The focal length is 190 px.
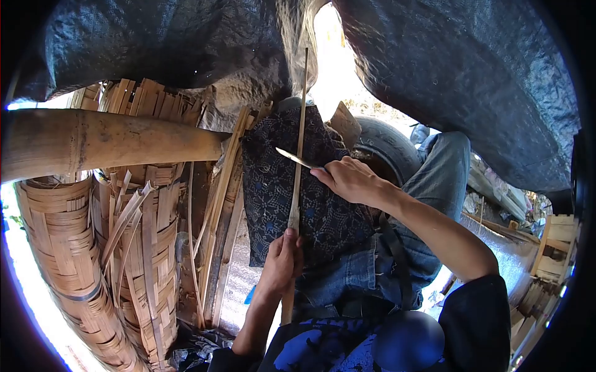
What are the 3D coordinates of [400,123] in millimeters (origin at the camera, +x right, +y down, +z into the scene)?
(601, -313, 933)

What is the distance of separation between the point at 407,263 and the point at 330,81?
3.075 feet

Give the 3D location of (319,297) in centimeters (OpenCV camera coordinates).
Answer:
(4.5, 21.0, 28.7)

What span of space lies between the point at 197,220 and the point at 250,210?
296mm

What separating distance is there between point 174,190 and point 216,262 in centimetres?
26.3

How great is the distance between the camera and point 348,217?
1.140ft

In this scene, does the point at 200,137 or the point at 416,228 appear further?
the point at 200,137

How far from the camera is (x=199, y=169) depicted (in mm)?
575

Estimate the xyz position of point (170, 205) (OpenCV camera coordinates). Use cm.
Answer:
(-33.8, 7.5, 43.6)

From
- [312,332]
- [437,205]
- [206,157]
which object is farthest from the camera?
[206,157]

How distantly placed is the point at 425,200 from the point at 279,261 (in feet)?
1.072

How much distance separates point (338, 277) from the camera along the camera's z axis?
0.932ft

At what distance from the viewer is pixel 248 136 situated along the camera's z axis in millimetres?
415

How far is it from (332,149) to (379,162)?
16.72 inches

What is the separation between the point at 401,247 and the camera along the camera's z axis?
31.5 centimetres

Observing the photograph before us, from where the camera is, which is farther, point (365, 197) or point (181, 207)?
point (181, 207)

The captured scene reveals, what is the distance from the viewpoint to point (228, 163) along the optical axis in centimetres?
49.1

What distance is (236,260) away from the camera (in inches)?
21.04

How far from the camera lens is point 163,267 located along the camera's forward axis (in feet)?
1.387

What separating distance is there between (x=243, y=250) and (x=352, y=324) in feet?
1.300

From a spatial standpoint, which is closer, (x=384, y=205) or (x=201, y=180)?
(x=384, y=205)

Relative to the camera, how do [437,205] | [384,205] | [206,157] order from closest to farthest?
[384,205], [437,205], [206,157]

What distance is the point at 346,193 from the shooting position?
0.325m
